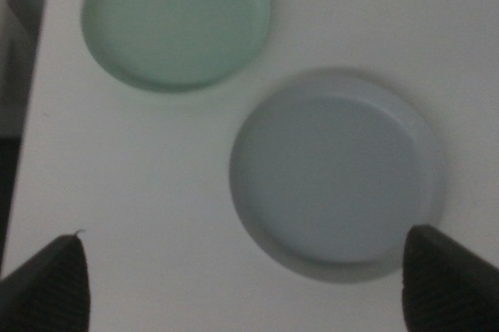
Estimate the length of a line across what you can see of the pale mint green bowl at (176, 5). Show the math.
Actual size ≈ 18.6 cm
Opposite edges: (81, 13), (269, 13)
Size in pixels = 269 − 81 = 188 px
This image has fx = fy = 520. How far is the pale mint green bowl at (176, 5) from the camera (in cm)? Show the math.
Depth = focal length × actual size ÷ size in pixels = 520 × 18.6 ÷ 188 = 51.4 cm
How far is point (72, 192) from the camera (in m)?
0.462
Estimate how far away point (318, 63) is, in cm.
49.9
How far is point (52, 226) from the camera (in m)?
0.452
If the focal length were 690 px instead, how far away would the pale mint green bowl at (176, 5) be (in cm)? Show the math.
Depth = focal length × actual size ÷ size in pixels = 690 × 18.6 ÷ 188 = 68.3 cm
